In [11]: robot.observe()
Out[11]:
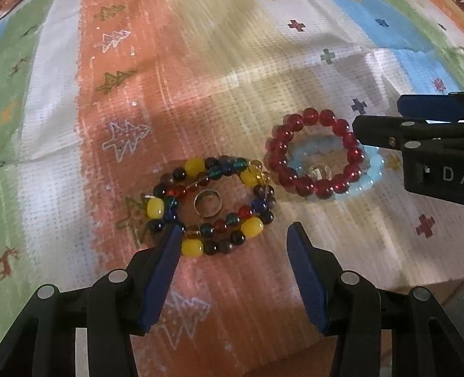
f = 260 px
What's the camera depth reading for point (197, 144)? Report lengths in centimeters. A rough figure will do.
18
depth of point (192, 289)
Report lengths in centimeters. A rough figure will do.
15
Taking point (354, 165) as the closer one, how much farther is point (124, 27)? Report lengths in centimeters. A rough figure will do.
6
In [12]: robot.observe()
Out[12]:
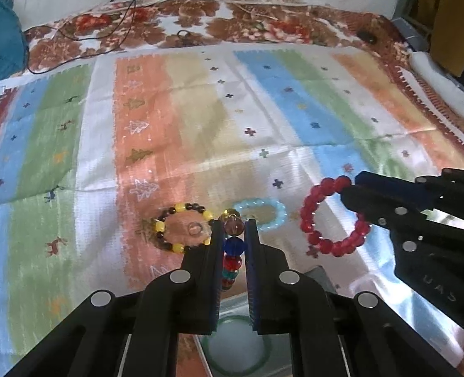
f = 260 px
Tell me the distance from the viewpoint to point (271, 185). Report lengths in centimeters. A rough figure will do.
38
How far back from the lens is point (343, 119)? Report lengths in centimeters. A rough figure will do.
50
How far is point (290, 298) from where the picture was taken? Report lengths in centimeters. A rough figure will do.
7
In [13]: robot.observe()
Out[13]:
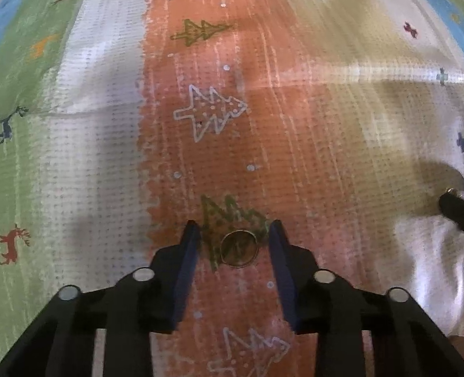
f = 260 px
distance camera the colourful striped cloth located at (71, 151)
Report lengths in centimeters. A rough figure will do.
13
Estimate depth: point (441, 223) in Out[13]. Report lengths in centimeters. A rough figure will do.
13
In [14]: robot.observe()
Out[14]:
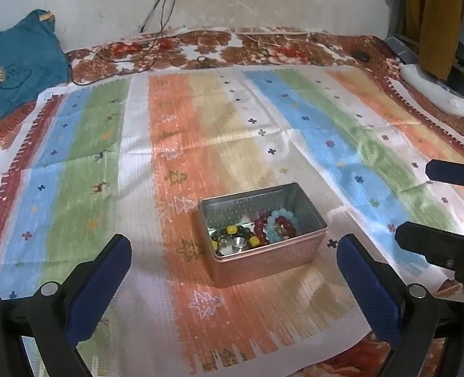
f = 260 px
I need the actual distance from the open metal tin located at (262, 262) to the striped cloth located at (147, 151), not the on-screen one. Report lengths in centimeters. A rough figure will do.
33
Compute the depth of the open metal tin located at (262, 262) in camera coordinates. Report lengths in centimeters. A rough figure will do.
28
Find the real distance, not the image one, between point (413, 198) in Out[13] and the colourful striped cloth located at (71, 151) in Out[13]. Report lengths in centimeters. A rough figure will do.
21
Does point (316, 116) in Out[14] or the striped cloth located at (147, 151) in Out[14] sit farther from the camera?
point (316, 116) in Out[14]
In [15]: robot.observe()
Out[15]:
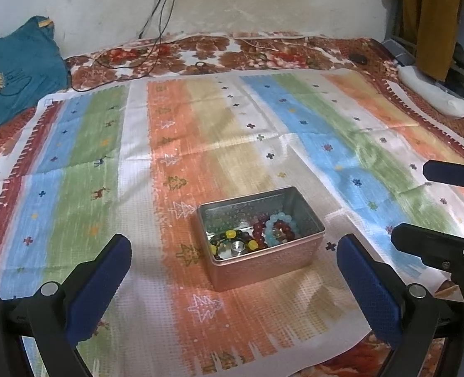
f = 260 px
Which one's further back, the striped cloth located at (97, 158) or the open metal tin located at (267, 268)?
striped cloth
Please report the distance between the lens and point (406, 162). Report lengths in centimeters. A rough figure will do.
51
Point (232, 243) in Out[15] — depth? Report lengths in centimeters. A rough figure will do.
35
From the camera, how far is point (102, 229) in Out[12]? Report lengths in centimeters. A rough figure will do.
30
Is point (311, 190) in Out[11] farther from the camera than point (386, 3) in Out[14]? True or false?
false
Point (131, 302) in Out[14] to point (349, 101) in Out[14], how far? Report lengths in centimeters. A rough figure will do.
77
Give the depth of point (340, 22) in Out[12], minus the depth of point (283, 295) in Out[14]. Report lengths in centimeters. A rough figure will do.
55
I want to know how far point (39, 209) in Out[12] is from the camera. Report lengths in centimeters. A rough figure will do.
29
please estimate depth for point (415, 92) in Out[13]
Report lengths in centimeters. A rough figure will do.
14
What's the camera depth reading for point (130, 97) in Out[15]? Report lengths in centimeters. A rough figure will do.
66
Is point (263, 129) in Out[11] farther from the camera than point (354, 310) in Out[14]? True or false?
false
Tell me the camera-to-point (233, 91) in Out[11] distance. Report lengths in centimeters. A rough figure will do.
20
